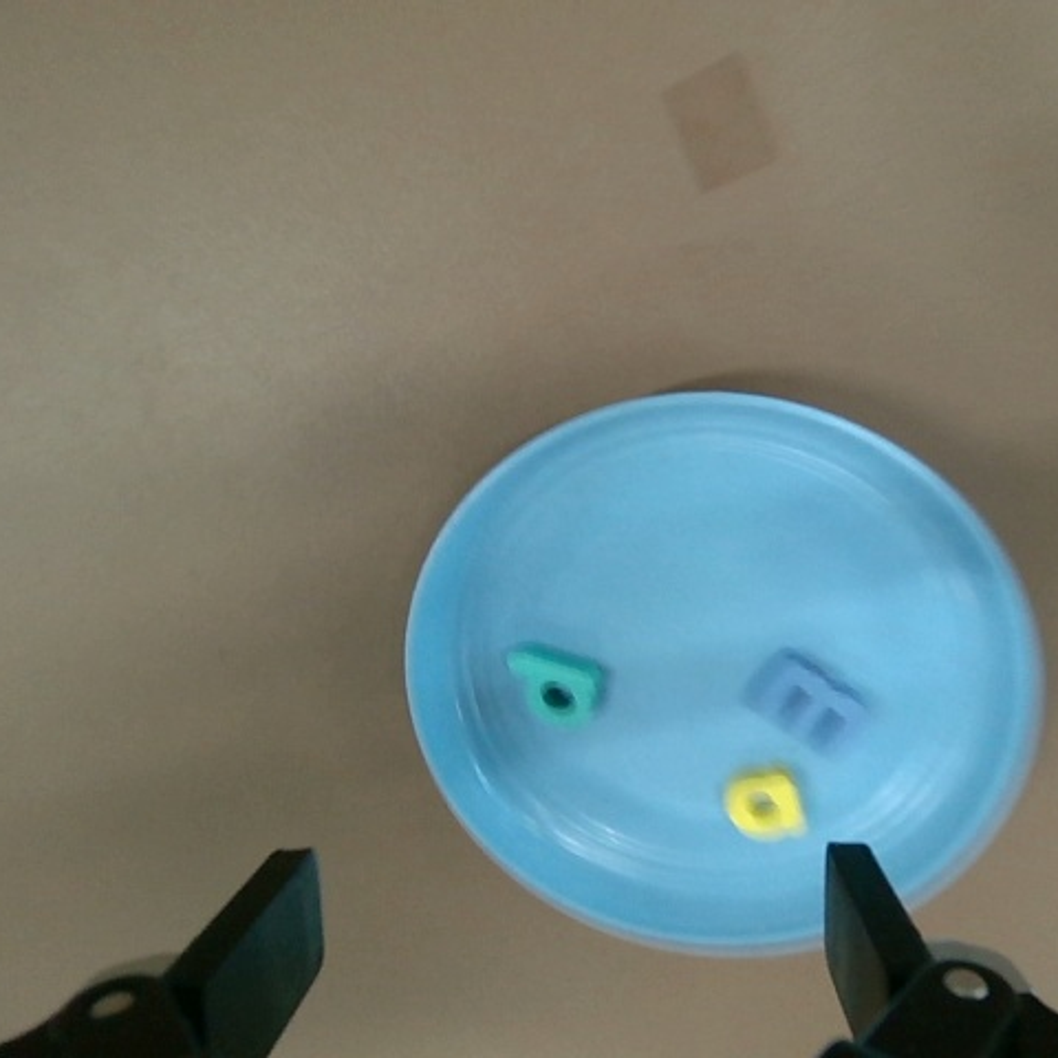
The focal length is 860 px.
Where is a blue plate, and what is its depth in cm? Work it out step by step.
Pixel: (724, 640)
Opposite edges: (439, 785), (1003, 555)
Size in the image = sqrt((1003 - 439)^2 + (785 - 555)^2) = 609 px
Physical size ≈ 19.6 cm
Distance = focal length * physical size / size in the image = 860 * 19.6 / 609 = 27.7 cm
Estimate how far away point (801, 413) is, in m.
0.24
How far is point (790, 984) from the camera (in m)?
0.34
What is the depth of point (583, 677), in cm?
29.0
